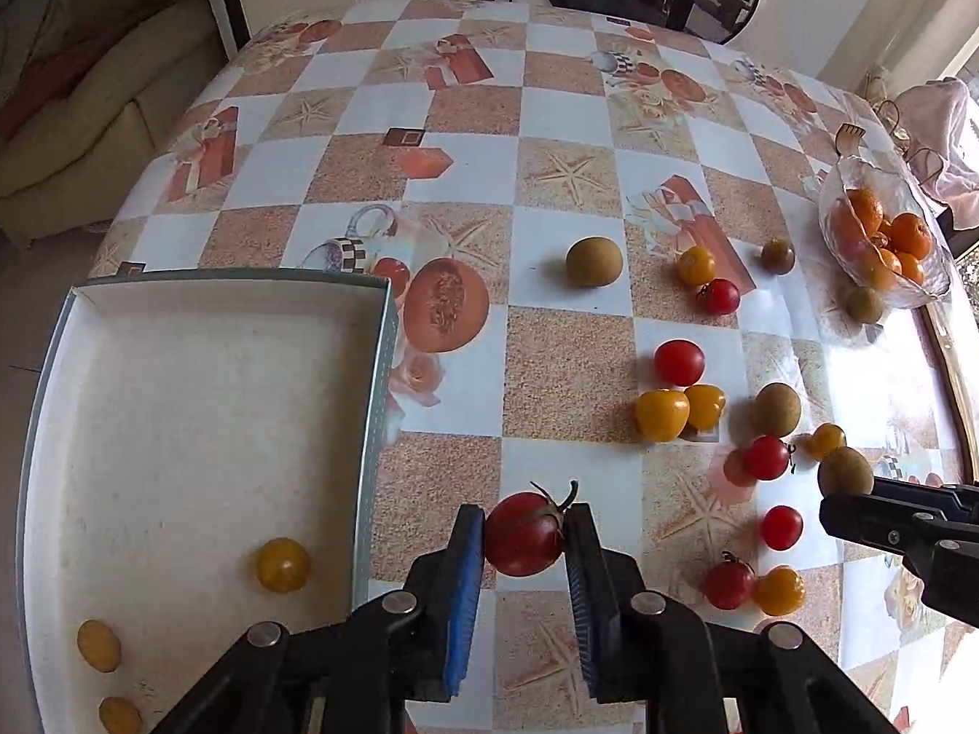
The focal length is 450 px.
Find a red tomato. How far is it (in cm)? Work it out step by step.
Location: (522, 534)
Edge pixels: (513, 576), (535, 492)
Apparent size = √((535 - 513)² + (576 - 492)²) = 87 px
Real size ≈ 2.3 cm
Depth = focal length · real size / apparent size = 450 · 2.3 / 87 = 11.9 cm
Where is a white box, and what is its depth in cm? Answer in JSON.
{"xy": [193, 429], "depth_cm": 17.6}
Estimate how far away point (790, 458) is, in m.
0.209
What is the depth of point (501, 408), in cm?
20.2
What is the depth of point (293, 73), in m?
0.272
